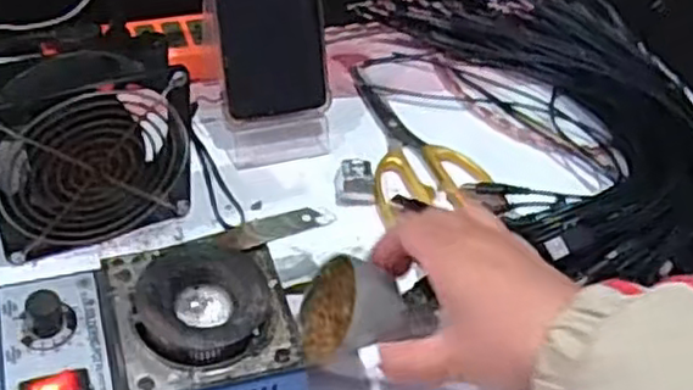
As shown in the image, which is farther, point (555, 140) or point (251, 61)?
point (555, 140)

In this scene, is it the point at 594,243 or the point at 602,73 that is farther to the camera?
the point at 602,73

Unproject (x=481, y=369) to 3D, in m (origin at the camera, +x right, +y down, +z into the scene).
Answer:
(0.061, 0.079, 0.384)

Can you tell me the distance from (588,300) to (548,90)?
340 millimetres

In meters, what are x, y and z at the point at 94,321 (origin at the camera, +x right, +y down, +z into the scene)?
(-0.131, 0.065, 0.426)

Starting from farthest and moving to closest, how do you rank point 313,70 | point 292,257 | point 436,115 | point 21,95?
point 436,115 > point 313,70 > point 292,257 > point 21,95

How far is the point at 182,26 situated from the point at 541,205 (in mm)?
304

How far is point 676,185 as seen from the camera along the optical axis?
21.62 inches

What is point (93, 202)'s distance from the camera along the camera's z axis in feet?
1.594

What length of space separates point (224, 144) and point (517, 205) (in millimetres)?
208

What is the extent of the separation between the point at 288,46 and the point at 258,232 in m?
0.161

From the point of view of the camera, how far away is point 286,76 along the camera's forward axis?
1.915 feet

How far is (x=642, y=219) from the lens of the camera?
52.5 cm

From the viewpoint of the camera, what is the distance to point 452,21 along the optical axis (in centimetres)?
70.1

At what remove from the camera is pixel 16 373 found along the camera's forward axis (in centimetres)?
40.2

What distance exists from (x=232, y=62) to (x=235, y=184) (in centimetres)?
8.4

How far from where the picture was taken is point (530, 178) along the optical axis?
608 mm

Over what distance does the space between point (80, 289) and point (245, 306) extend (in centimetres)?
9.1

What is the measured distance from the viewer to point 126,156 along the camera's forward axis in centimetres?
48.2

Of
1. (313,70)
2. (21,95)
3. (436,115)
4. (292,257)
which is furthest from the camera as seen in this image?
(436,115)

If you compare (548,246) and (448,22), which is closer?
(548,246)

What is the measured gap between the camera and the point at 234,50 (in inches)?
22.40

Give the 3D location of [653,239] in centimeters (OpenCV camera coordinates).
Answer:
(18.8, 2.7, 52.3)
